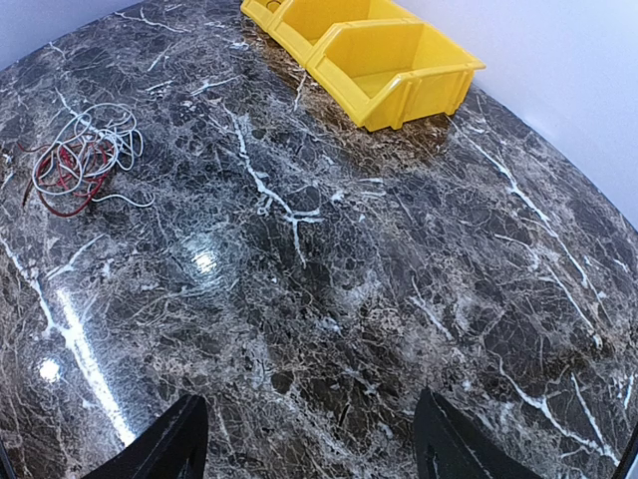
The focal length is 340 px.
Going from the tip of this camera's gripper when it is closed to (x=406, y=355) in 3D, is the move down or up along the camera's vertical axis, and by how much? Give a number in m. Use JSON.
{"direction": "down", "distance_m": 0.034}

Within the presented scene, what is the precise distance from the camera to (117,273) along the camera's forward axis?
0.846ft

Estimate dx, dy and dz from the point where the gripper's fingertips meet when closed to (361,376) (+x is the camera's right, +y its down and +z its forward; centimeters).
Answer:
(3.7, 4.6, 13.6)

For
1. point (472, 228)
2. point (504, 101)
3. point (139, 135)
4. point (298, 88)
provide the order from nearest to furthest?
1. point (472, 228)
2. point (139, 135)
3. point (298, 88)
4. point (504, 101)

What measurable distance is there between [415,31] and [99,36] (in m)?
0.57

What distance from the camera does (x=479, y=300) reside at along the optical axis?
265mm

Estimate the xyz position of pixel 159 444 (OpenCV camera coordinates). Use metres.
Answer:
(-0.036, 0.048, 0.065)

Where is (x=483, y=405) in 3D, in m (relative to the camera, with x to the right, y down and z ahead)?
(0.134, 0.127, 0.219)

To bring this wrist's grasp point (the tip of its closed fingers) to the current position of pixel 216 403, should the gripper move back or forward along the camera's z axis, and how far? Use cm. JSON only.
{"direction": "forward", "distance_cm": 12.0}

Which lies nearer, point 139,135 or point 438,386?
point 438,386

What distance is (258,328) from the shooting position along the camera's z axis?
24.4cm

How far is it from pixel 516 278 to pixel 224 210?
0.906 ft

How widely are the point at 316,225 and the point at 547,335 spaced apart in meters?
0.23

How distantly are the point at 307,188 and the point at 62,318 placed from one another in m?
0.25

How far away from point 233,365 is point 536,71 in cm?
52.8

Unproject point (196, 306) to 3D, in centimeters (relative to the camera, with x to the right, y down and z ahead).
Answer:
(-8.6, 5.1, 24.9)

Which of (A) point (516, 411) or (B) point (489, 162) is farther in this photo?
(B) point (489, 162)

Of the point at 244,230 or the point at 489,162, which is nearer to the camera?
the point at 244,230

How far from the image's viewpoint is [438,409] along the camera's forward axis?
82mm

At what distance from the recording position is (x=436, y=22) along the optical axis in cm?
46.1

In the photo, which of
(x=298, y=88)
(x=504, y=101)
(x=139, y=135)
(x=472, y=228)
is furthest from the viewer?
(x=504, y=101)

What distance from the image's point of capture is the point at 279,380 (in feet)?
0.74

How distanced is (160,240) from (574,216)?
45.0 centimetres

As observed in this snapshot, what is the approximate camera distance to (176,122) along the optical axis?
357 millimetres

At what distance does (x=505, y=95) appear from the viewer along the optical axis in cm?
44.2

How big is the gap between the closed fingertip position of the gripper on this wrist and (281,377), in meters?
0.14

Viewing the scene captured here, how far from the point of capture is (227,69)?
41.6 cm
